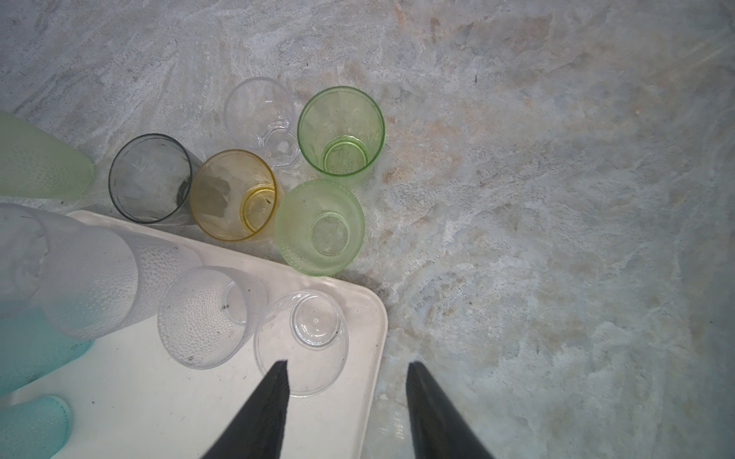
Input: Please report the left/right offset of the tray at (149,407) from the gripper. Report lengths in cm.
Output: 20.9 centimeters left to line up with the tray at (149,407).
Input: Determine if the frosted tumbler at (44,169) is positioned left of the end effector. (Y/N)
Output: Y.
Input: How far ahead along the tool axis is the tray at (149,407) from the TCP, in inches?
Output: Approximately 4.1 inches.
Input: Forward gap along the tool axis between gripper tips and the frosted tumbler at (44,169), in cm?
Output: Approx. 20.3 centimeters.
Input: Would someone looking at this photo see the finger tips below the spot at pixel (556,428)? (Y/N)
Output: N.
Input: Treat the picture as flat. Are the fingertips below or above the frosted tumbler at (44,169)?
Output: In the picture, the fingertips are below the frosted tumbler at (44,169).
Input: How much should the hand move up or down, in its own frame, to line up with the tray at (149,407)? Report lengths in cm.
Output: In gripper coordinates, the vertical correction needed to align with the tray at (149,407) is 19.5 centimeters down.
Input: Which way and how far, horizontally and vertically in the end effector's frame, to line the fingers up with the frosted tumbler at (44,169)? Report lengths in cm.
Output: Aligning the claw with the frosted tumbler at (44,169) in the end effector's frame takes 30.8 centimeters left and 2.0 centimeters up.
